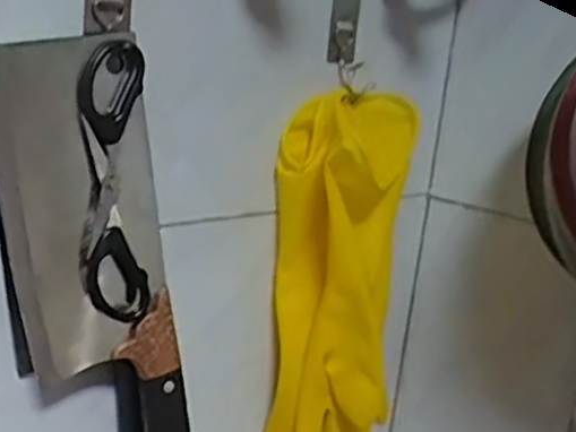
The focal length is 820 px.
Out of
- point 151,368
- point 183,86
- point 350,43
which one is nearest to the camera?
point 151,368

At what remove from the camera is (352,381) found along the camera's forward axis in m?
0.588

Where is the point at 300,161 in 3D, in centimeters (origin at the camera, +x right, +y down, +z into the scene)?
(0.8, -3.7, 55.3)

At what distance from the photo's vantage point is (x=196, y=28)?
1.694ft

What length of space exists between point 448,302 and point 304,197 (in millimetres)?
216

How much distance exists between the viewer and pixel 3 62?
40.4 centimetres

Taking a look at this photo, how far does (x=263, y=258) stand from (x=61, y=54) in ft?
0.720

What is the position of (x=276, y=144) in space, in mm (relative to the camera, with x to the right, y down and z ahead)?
(-8, -49, 559)

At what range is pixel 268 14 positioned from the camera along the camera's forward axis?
0.529 m

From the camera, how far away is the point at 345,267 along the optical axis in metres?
0.565

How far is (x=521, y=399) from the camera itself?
0.672 meters

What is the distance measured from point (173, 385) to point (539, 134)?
0.285 m

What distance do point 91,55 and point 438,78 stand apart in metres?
0.349

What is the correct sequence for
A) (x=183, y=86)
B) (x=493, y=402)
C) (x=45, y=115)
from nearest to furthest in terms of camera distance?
(x=45, y=115) → (x=183, y=86) → (x=493, y=402)

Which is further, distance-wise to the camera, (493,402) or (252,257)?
(493,402)

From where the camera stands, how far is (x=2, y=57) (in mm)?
405

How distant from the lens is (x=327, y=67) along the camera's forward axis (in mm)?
577

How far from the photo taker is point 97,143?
0.433m

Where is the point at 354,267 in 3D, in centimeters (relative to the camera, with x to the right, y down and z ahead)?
(4.6, 3.5, 56.3)

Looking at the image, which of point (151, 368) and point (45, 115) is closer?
point (45, 115)

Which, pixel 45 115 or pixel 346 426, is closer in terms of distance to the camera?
pixel 45 115

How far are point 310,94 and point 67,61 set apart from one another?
201 millimetres

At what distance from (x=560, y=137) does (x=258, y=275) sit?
21.9 centimetres
